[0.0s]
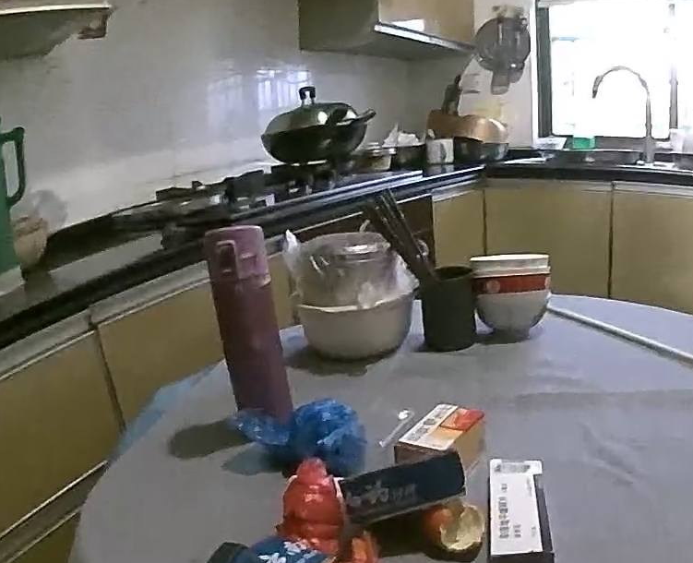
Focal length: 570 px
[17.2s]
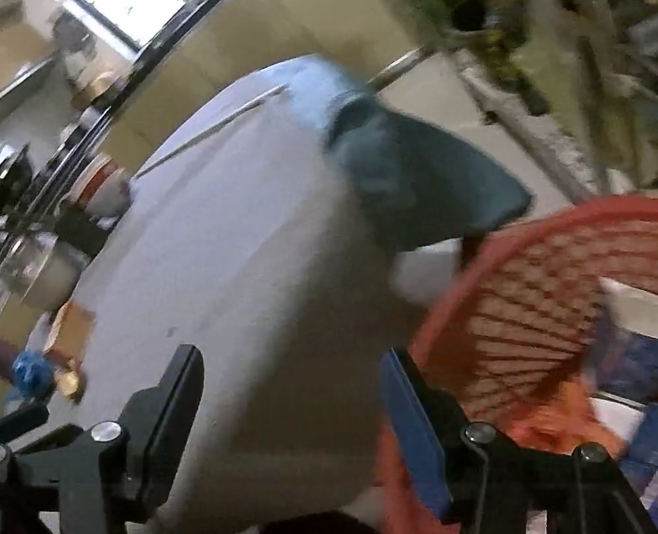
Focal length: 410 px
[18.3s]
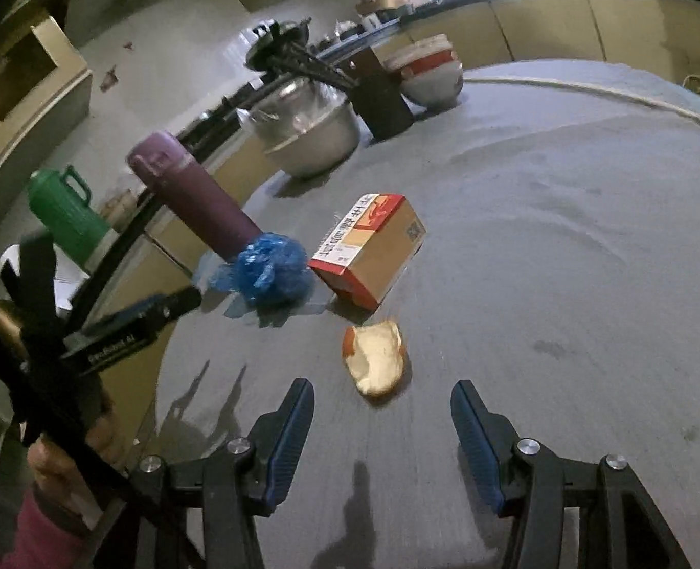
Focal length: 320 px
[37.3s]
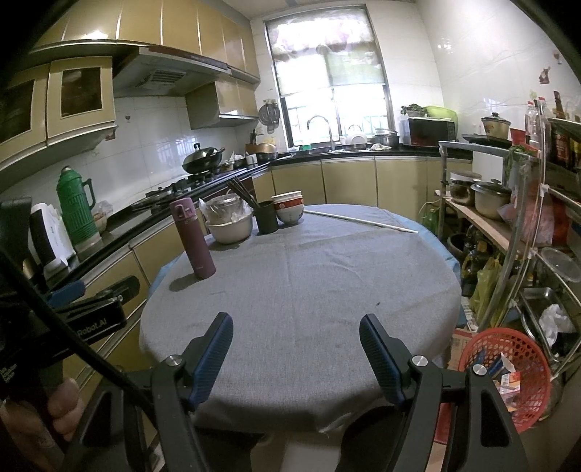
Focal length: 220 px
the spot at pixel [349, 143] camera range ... 162 centimetres.
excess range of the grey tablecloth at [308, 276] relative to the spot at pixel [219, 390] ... 24 centimetres.
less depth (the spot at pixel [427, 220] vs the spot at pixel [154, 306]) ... The spot at pixel [154, 306].
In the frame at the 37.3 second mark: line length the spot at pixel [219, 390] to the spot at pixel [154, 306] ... 33 centimetres.
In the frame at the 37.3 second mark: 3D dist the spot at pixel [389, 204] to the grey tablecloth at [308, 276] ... 143 centimetres.
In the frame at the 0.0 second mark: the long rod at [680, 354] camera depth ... 64 centimetres.
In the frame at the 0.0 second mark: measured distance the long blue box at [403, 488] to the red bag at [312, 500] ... 7 centimetres.
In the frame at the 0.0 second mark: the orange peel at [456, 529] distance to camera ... 39 centimetres.
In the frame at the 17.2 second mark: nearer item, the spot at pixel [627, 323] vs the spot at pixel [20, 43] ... The spot at pixel [627, 323].
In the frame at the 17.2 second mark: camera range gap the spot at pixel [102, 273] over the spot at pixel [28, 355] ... 14 centimetres.
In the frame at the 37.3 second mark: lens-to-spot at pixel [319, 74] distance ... 174 centimetres.
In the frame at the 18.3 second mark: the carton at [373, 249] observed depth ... 22 centimetres.
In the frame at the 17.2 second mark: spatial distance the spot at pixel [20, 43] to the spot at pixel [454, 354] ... 245 centimetres.
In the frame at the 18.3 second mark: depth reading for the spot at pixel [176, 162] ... 30 centimetres.
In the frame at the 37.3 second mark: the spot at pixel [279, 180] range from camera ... 182 centimetres.
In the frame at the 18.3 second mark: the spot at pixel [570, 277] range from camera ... 16 centimetres.
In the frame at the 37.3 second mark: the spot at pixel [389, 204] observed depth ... 166 centimetres.
